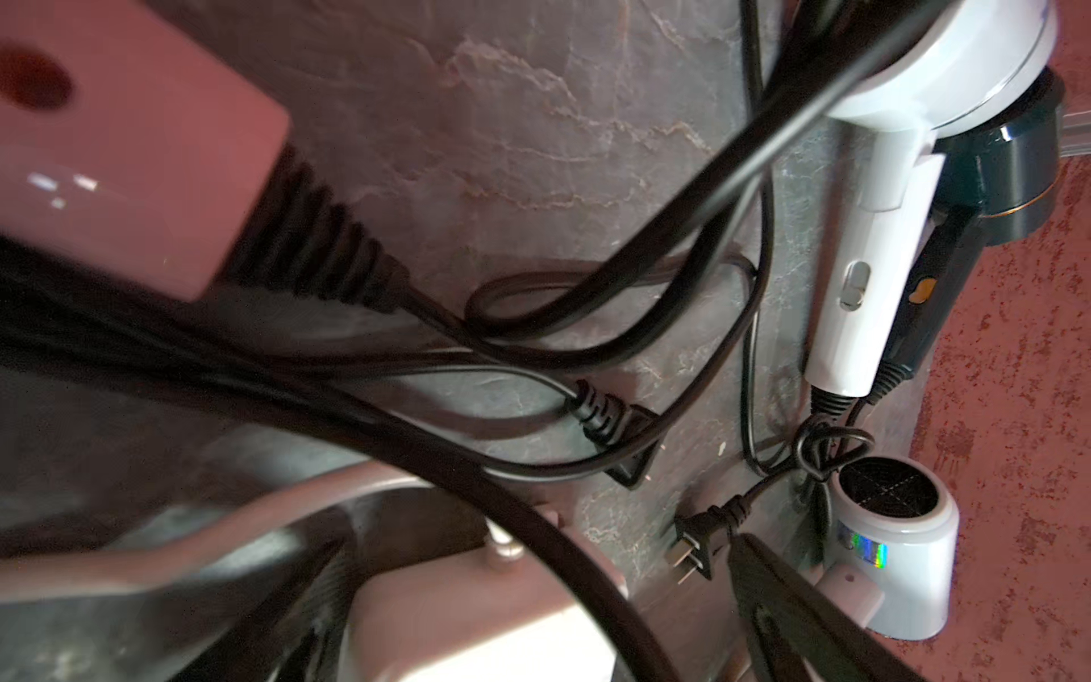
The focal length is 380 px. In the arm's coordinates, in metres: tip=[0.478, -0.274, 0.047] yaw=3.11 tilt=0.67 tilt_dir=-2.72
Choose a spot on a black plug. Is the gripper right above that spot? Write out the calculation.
Black plug: pixel (611, 420)
Spot straight below the gripper: (484, 495)
Gap right in the picture ≈ 0.039 m
Gap up in the picture ≈ 0.018 m
Picture right, in the arm's axes = (cos(yaw), sin(yaw)) = (cos(3.11), sin(3.11)) = (-1.000, 0.032)
Picture up, in the arm's axes = (-sin(yaw), cos(yaw)) = (-0.032, -1.000)
Move = gap right × picture right + gap up × picture up = 0.039 × (-1.000, 0.032) + 0.018 × (-0.032, -1.000) = (-0.040, -0.017) m
Target = tip + move = (0.478, -0.274) + (-0.040, -0.017) = (0.438, -0.291) m
Distance to move = √((-0.040)² + (-0.017)²) = 0.043 m
Lined up (within 0.02 m)? 0.043 ≥ 0.02, so no
